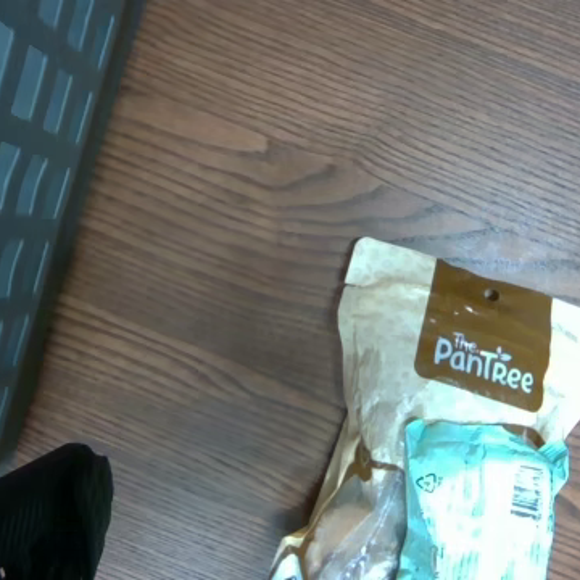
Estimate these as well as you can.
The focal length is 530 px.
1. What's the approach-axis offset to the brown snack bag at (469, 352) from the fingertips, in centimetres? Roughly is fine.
Roughly 15 centimetres ahead of the tips.
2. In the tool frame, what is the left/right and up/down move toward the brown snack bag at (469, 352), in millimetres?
It's 57 millimetres to the right and 68 millimetres down in the gripper's frame.
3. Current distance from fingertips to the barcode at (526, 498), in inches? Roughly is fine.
The barcode at (526, 498) is 7 inches away.
